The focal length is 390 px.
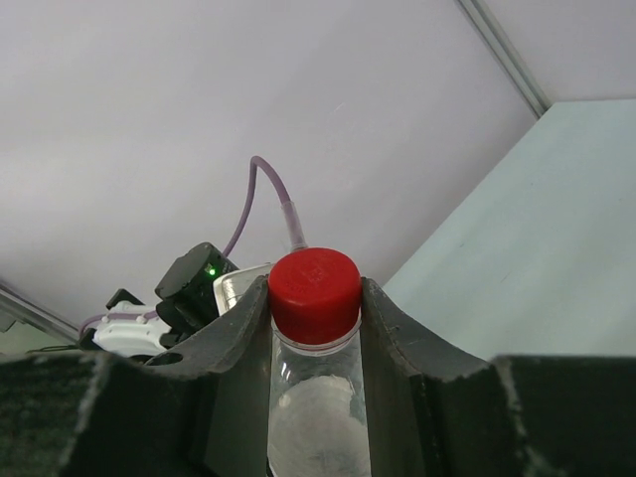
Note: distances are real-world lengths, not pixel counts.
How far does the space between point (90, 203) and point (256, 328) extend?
2.535 ft

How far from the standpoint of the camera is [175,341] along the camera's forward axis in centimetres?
40.0

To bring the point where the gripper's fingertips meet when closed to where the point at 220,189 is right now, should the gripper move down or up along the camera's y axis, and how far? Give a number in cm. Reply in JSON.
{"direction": "up", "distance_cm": 12.1}

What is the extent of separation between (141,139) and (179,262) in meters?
0.498

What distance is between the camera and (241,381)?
0.081 m

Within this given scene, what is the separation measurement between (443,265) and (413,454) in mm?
733

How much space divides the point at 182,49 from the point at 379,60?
377 mm

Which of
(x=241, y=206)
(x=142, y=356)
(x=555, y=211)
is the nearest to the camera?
(x=142, y=356)

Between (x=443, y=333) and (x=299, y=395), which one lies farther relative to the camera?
(x=443, y=333)

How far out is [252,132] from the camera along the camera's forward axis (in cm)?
76.7

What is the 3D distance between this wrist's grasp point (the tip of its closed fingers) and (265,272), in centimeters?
8.7

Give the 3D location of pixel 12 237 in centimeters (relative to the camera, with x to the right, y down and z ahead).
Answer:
(-58.3, -0.7, 72.2)

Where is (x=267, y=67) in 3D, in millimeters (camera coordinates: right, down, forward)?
(-104, -331, 736)

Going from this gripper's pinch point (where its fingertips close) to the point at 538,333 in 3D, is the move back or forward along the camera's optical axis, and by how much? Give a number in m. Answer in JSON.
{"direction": "forward", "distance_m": 0.377}

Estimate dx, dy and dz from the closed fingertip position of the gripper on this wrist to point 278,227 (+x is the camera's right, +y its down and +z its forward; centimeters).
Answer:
(-9.2, -4.7, 68.8)

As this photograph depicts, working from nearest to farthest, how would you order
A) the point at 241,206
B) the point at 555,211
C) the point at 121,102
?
the point at 555,211, the point at 121,102, the point at 241,206

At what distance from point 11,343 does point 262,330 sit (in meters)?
0.892

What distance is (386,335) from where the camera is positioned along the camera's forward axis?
3.55 inches

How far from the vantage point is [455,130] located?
0.864m

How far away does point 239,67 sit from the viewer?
2.379 ft

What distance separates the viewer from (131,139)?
0.720m

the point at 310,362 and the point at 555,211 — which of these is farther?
the point at 555,211

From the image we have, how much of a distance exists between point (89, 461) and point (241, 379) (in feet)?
0.152

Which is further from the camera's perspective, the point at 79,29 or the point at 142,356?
the point at 79,29

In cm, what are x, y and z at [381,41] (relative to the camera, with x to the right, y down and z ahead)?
(11.7, -39.8, 77.0)

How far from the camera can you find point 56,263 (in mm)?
754

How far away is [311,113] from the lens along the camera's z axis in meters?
0.782
